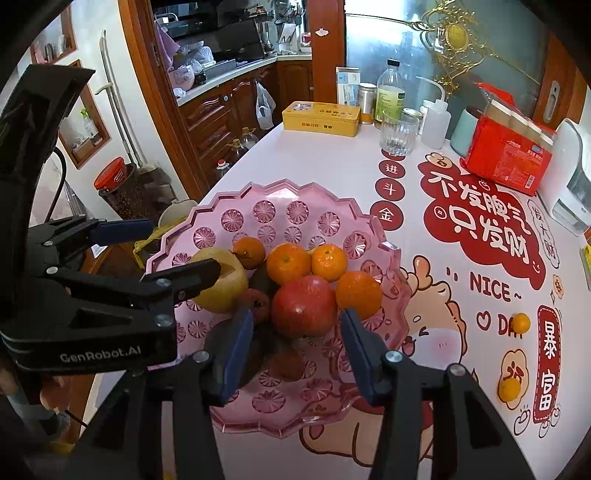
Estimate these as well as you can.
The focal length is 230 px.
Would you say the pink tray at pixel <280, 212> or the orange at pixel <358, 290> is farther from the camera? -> the pink tray
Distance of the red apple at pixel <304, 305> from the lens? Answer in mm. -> 191 mm
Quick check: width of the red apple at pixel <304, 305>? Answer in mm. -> 58 mm
